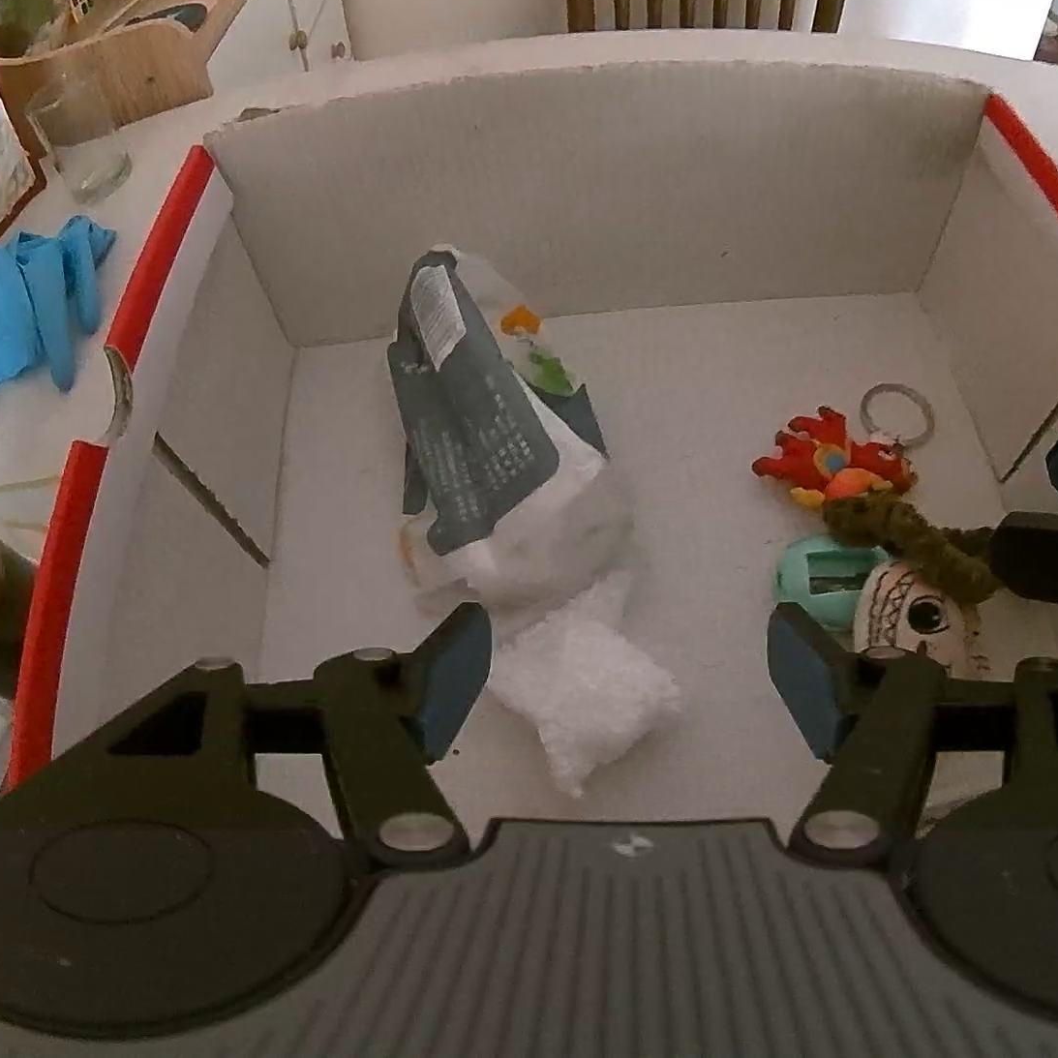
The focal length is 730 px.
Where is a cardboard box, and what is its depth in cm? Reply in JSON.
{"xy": [600, 217], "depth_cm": 24.8}
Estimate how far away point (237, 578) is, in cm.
19.7
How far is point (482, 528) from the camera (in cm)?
18.9
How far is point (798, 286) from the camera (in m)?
0.285
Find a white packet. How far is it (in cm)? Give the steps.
Location: (586, 696)
Endpoints: (547, 614), (635, 744)
Apparent size = sqrt((635 - 547)^2 + (744 - 614)^2) = 157 px
Real size ≈ 4.5 cm
Distance = focal length * real size / apparent size = 730 * 4.5 / 157 = 20.9 cm
